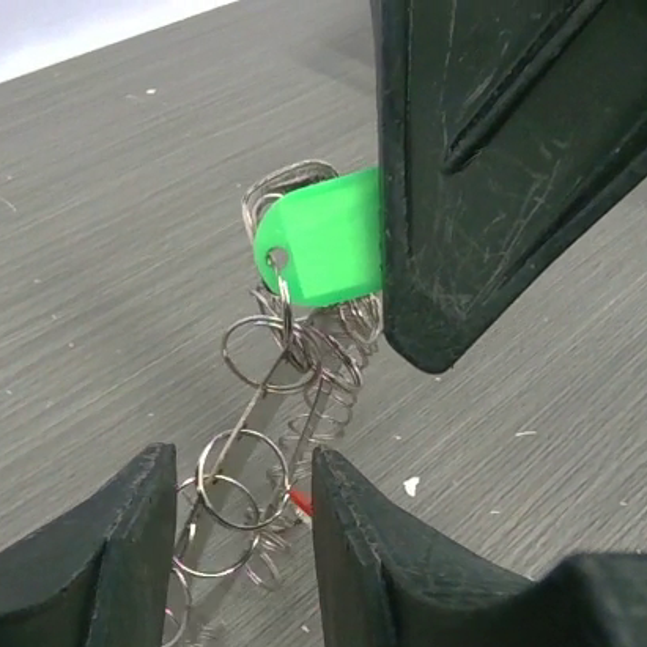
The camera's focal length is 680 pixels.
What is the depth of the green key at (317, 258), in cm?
12.2
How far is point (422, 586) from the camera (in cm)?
7.3
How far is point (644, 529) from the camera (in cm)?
29.1
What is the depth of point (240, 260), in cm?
41.9
